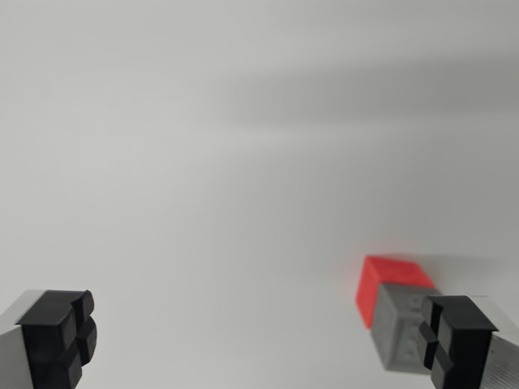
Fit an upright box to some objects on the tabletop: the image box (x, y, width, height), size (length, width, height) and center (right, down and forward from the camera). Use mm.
- red block: [356, 256, 79, 72], [74, 45, 48], [123, 84, 408] mm

